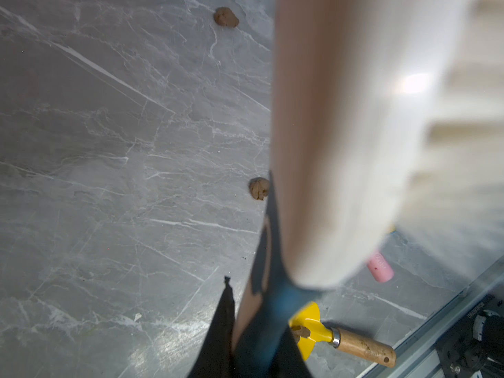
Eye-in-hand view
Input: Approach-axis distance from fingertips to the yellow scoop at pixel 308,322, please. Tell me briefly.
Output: 11 cm in the pointing direction.
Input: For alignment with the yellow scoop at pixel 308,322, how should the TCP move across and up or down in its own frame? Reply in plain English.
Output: 7 cm to the right and 20 cm down, then it's aligned.
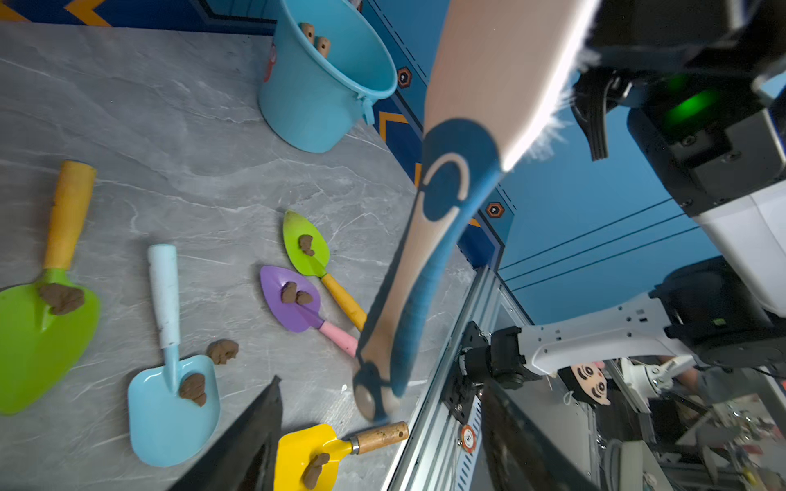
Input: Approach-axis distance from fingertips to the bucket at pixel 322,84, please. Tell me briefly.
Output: 38 cm in the pointing direction.
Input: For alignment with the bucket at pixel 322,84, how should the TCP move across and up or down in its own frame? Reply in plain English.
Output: 9 cm to the left and 10 cm up, then it's aligned.
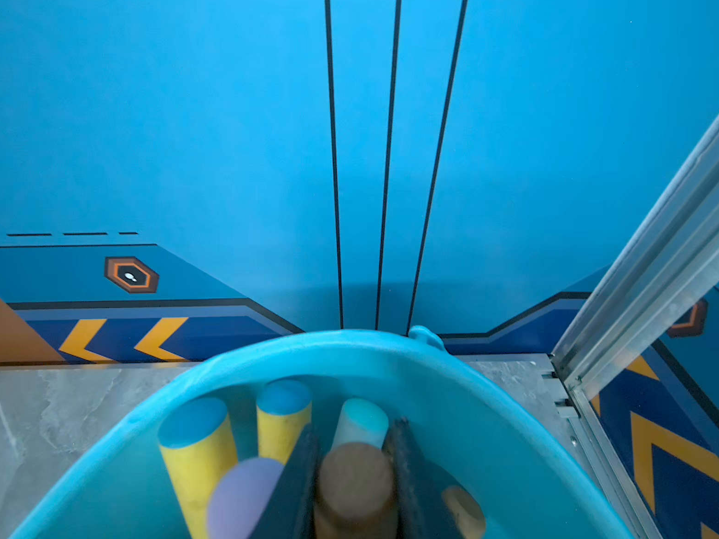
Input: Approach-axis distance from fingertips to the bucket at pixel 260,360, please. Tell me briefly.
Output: 5 cm in the pointing direction.
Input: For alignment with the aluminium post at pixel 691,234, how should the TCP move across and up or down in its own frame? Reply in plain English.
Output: 25 cm to the right and 0 cm up, then it's aligned.
